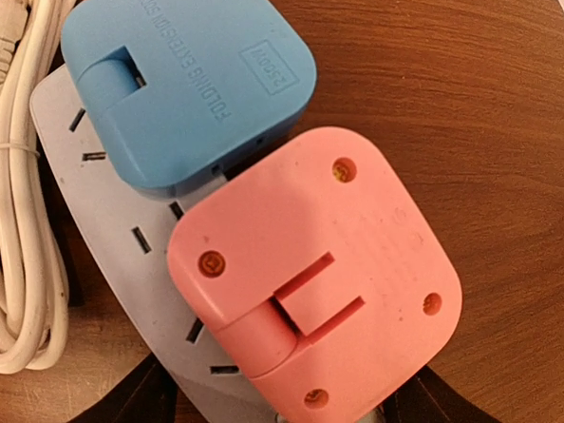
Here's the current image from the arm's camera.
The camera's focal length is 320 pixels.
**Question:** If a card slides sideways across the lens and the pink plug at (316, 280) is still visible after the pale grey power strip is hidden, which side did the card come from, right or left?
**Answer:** left

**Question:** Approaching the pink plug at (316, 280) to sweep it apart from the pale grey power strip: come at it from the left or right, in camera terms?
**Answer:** left

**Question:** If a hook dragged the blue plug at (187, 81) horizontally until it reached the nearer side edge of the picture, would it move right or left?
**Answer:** left

